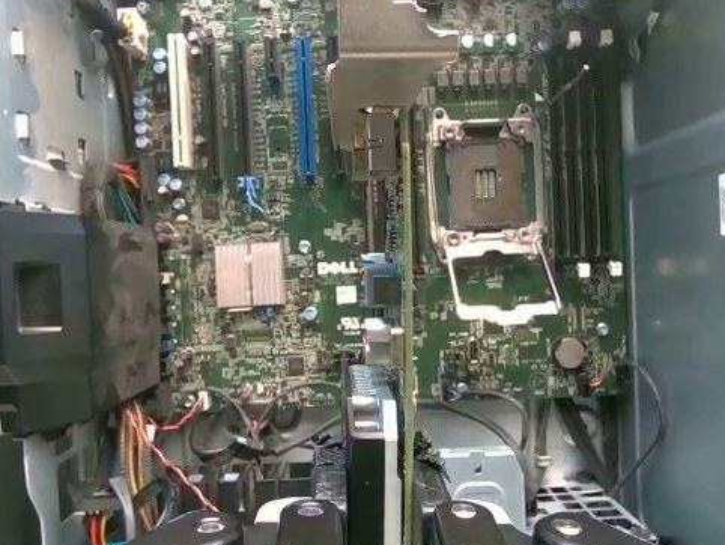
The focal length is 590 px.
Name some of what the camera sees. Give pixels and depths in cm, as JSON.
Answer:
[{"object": "broad printed motherboard", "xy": [273, 200], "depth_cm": 39.1}]

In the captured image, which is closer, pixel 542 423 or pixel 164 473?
pixel 164 473

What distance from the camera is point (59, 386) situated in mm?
266

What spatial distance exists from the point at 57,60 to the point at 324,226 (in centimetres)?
18.0

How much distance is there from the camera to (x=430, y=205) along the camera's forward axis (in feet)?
1.29

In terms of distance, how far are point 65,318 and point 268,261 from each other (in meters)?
0.14

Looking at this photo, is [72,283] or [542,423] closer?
[72,283]

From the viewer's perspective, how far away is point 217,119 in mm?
387

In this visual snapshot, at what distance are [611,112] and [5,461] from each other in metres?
0.44

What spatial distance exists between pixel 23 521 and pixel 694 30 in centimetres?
48.3

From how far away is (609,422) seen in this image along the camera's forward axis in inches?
16.05

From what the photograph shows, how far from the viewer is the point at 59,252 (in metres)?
0.27

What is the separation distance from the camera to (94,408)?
0.28m

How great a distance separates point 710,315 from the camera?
11.85 inches

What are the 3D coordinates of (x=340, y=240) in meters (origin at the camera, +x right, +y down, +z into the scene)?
(-0.015, -0.021, 0.394)

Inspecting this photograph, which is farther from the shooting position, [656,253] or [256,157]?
[256,157]

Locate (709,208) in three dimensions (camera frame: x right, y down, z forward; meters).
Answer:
(0.175, -0.032, 0.303)

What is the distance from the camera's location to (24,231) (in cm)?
25.3
